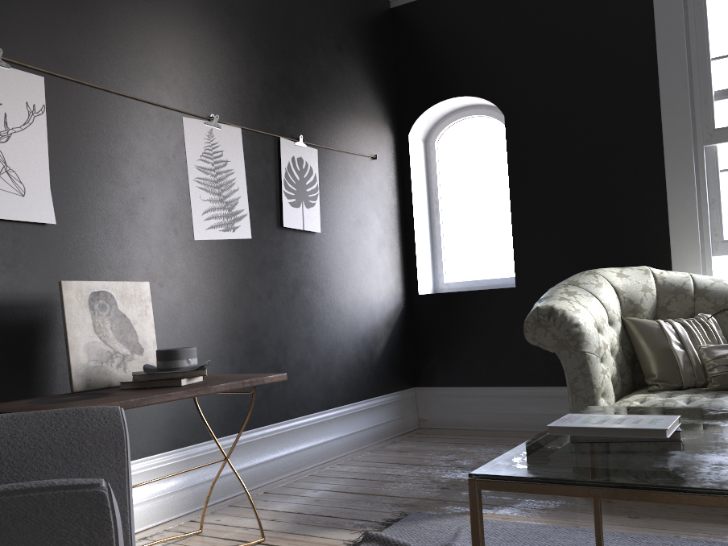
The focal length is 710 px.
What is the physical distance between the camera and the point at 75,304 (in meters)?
2.86

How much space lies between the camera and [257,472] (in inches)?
159

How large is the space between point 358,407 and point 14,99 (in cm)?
297

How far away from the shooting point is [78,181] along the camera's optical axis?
3273 millimetres

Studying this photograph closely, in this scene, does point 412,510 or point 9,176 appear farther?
point 412,510

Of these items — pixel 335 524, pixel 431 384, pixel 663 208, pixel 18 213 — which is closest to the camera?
pixel 18 213

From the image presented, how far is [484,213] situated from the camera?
5888mm

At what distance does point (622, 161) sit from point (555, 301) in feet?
5.95

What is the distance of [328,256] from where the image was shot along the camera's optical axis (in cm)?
491

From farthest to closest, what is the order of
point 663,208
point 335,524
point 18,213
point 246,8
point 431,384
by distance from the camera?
point 431,384 > point 663,208 > point 246,8 > point 335,524 > point 18,213

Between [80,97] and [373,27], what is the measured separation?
2980 mm

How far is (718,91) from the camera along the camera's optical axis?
4.60 m

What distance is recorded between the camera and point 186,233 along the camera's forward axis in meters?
3.81

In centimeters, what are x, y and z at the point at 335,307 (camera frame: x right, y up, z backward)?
(-20, -24, -494)

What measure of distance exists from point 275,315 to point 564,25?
2990 millimetres

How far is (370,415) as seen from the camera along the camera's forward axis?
16.9 ft

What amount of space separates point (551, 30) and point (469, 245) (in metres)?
1.76

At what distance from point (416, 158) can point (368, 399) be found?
2.07m

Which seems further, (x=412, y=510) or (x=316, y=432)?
(x=316, y=432)

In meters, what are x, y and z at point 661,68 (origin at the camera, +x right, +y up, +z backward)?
(1.97, 1.36, -4.74)

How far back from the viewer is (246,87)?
4337 mm

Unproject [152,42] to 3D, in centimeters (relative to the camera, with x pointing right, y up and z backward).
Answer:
(-108, 118, -373)

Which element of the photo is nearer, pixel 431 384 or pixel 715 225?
pixel 715 225
